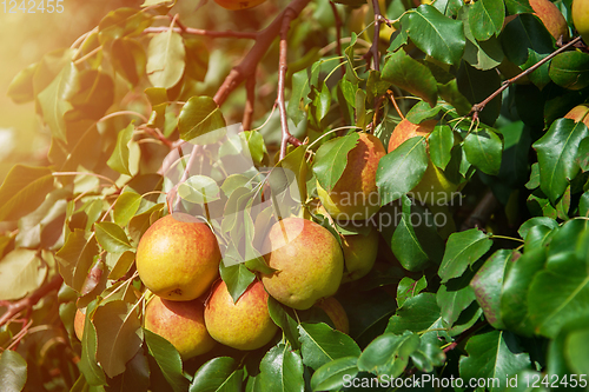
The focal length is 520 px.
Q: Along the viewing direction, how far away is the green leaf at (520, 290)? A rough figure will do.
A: It's 307 millimeters away.
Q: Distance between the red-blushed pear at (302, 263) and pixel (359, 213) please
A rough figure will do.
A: 63 millimeters or so.
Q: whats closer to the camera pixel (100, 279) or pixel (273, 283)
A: Pixel (273, 283) is closer to the camera.
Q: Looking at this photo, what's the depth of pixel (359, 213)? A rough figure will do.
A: Close to 420 millimeters.
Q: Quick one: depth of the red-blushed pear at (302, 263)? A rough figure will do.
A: 399 millimeters or so.
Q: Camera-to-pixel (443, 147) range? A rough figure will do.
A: I'd say 379 millimeters.
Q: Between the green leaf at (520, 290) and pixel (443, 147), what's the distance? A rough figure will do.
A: Around 118 millimeters.
